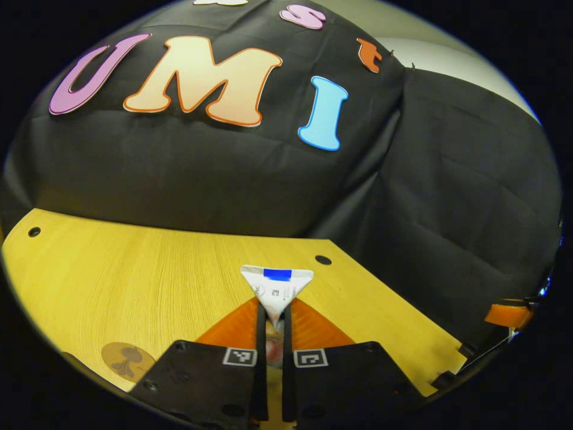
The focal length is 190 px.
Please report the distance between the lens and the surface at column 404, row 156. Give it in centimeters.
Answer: Maybe 57.0 centimeters.
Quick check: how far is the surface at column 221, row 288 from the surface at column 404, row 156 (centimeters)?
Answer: Roughly 72.7 centimeters.
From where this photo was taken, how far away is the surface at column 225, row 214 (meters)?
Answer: 0.509 meters from the camera.
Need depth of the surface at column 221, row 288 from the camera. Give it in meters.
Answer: Its depth is about 0.316 meters.
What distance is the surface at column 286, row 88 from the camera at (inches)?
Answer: I'd estimate 15.6 inches.
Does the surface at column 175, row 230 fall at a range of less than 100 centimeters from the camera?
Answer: Yes
